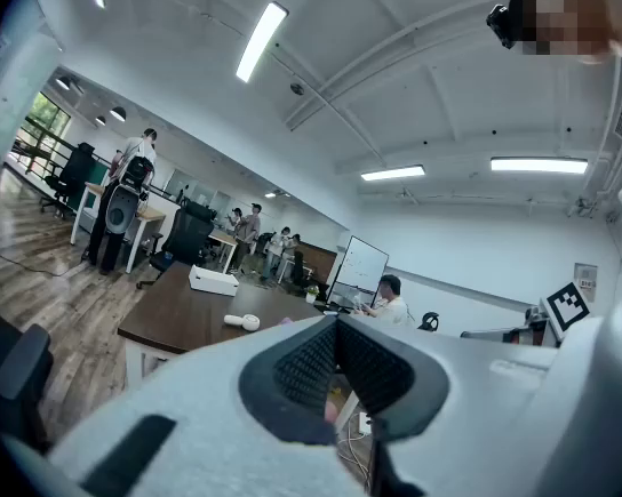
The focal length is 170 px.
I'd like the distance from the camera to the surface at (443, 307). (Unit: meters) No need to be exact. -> Around 2.57 m.
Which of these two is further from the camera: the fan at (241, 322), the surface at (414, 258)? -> The surface at (414, 258).
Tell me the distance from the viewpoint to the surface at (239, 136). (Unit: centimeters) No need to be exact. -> Around 280 cm.
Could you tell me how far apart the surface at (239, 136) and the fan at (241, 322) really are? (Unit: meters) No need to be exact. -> Around 3.37 m.
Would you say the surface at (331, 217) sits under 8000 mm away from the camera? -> Yes.
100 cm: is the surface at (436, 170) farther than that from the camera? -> Yes.
